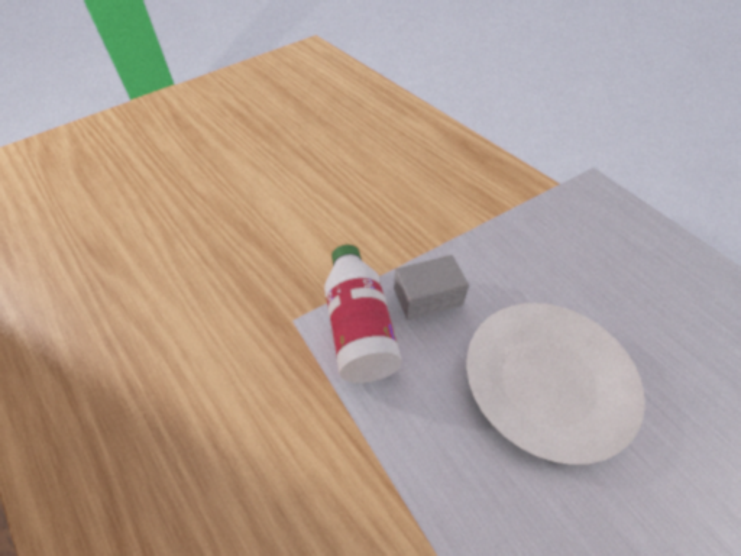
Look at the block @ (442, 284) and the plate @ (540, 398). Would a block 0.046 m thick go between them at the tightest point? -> no
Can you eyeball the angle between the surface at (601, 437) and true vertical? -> around 69 deg
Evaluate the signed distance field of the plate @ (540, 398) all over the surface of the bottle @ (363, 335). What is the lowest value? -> around 0.058 m
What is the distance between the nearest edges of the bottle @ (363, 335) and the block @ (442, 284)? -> around 0.017 m
